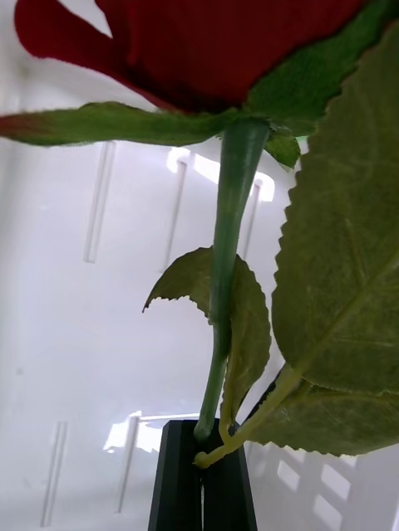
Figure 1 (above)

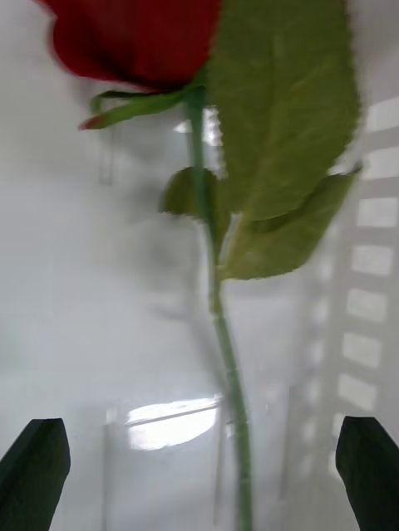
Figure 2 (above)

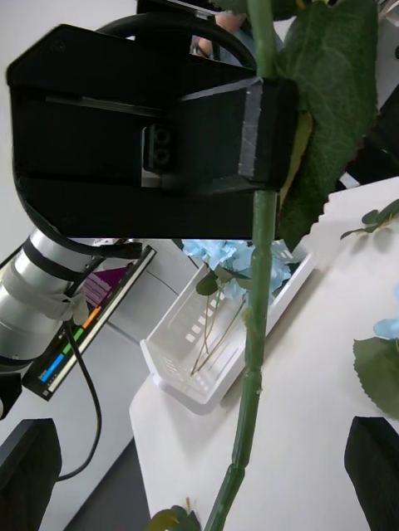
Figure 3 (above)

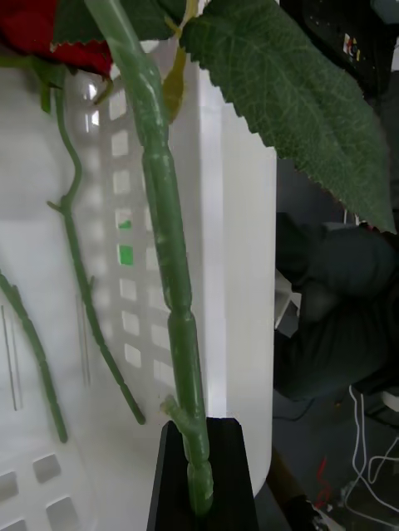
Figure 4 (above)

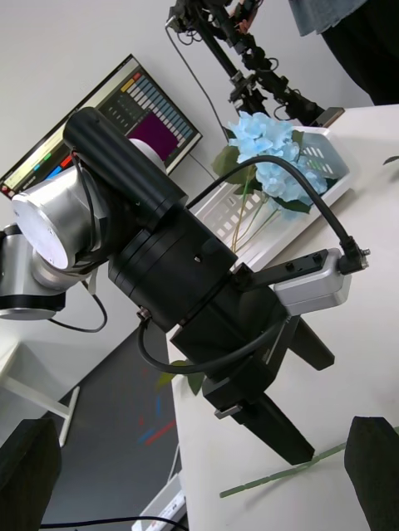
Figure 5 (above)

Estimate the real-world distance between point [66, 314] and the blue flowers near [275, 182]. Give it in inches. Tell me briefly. It's about 100 inches.
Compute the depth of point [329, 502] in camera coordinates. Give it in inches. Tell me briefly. Roughly 12 inches from the viewpoint.
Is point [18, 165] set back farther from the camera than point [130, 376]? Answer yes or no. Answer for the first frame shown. No
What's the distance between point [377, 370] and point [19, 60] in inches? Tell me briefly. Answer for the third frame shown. 15 inches
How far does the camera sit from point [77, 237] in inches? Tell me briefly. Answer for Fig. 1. Close to 8 inches.
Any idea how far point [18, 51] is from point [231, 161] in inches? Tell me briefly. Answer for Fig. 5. Close to 77 inches.
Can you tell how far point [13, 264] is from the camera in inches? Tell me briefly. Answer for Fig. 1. 7 inches from the camera.
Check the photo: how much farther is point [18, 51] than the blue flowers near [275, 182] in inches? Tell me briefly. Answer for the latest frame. By about 52 inches.
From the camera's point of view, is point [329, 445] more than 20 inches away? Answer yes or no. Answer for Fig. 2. No
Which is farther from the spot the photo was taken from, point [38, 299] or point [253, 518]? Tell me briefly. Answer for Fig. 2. The farther one is point [253, 518].
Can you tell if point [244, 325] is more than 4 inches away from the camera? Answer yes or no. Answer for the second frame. Yes
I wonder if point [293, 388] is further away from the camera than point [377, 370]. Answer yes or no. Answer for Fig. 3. Yes
